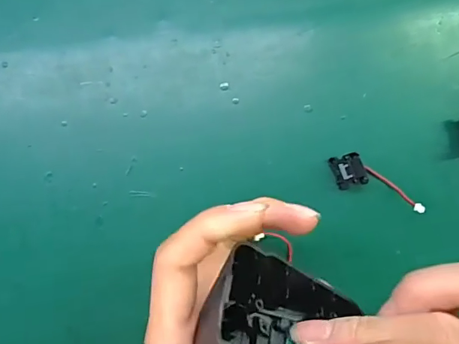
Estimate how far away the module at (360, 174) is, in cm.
27.7
